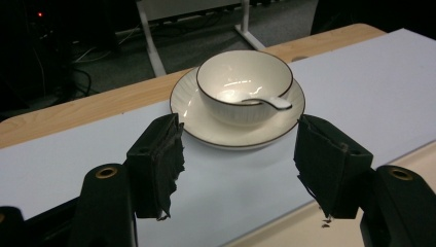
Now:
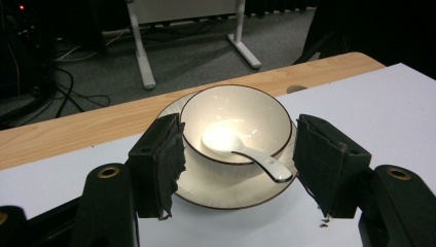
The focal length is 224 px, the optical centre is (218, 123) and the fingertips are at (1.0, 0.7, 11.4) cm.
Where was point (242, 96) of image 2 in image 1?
[248, 59]
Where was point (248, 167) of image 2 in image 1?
[256, 108]
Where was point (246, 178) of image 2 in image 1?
[255, 122]
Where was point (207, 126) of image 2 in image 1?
[219, 87]
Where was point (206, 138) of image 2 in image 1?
[219, 97]
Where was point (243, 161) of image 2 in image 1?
[252, 103]
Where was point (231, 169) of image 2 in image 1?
[242, 111]
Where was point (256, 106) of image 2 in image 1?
[261, 66]
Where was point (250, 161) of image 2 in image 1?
[258, 102]
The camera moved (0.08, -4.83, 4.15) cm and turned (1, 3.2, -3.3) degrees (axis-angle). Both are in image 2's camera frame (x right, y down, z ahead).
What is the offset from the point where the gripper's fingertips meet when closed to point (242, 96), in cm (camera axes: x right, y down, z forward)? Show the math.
Match in image 1: (248, 59)
Lens distortion: small
Corrected for the turn = (248, 59) rotated by (-1, -3.2, 3.3) degrees = (239, 65)
Disparity in y = 65 - 96 = -31 px
Pixels from centre = 65 - 123 = -58 px
Depth = (focal length * move down - pixels from centre * move ahead) / disparity = (224 * (-4.83) - (-58) * 4.15) / (-31) = (-1081.92 - (-240.7)) / (-31) = -841.22 / (-31) = 27.1 cm
Right of the camera = (x - centre x) * depth / focal length = (242 - 218) * 27.1 / 224 = 2.9 cm
Down from the camera = (y - centre y) * depth / focal length = (96 - 123) * 27.1 / 224 = -3.3 cm
Offset = (right, down, depth) - fingertips = (2.9, -3.3, 27.1) - (1.0, 0.7, 11.4) = (1.9, -4.0, 15.7) cm
Between the fingers? no
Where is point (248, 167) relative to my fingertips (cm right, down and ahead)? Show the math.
Match in image 1: (256, 108)
Lens distortion: small
Corrected for the turn = (256, 108) rotated by (-1, -3.2, 3.3) degrees = (244, 114)
Disparity in y = 114 - 167 = -53 px
Pixels from centre = 114 - 123 = -9 px
Depth = (focal length * move down - pixels from centre * move ahead) / disparity = (224 * (-4.83) - (-9) * 4.15) / (-53) = (-1081.92 - (-37.35)) / (-53) = -1044.57 / (-53) = 19.7 cm
Right of the camera = (x - centre x) * depth / focal length = (248 - 218) * 19.7 / 224 = 2.6 cm
Down from the camera = (y - centre y) * depth / focal length = (167 - 123) * 19.7 / 224 = 3.9 cm
Offset = (right, down, depth) - fingertips = (2.6, 3.9, 19.7) - (1.0, 0.7, 11.4) = (1.6, 3.2, 8.3) cm
Between the fingers? no
